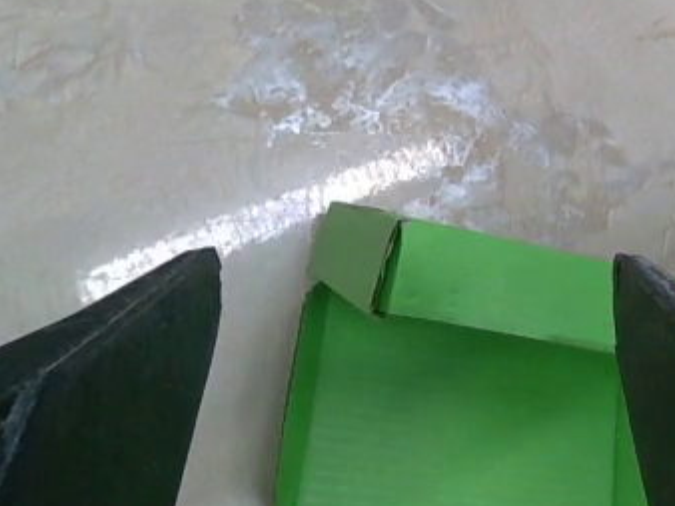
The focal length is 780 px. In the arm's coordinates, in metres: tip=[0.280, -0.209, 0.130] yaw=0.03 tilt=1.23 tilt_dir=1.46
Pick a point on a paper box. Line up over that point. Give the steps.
Paper box: at (458, 469)
Going straight down, the gripper lands at: (343, 307)
Offset right in the picture ≈ 0.059 m
Offset up in the picture ≈ -0.041 m
Picture right, in the arm's axes = (cos(yaw), sin(yaw)) = (cos(0.03), sin(0.03)) = (1.000, 0.030)
Picture up, in the arm's axes = (-sin(yaw), cos(yaw)) = (-0.030, 1.000)
Move = offset right × picture right + offset up × picture up = 0.059 × (1.000, 0.030) + (-0.041) × (-0.030, 1.000) = (0.060, -0.039) m
Goal = tip + move = (0.280, -0.209) + (0.060, -0.039) = (0.340, -0.248) m
Distance to move = √(0.060² + (-0.039)²) = 0.072 m
Lined up already (within 0.02 m)? 0.072 ≥ 0.02, so no
